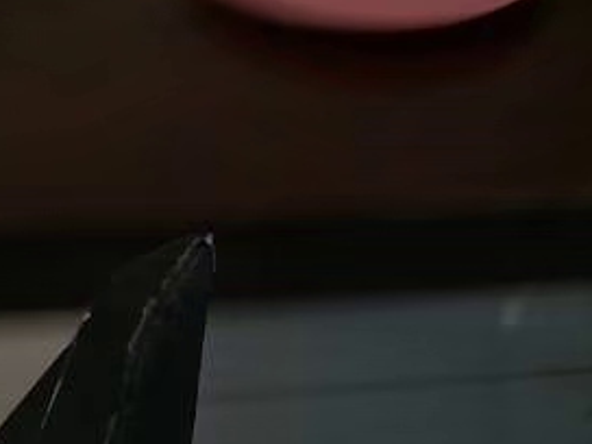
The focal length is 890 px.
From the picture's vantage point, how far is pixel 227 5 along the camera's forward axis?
40.1 cm

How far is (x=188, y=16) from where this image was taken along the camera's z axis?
402 millimetres

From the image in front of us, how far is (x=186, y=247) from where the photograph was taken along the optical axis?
0.335 feet

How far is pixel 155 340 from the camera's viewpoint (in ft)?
0.29

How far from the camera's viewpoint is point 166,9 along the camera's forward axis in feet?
1.33

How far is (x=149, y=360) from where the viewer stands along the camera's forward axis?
3.34 inches
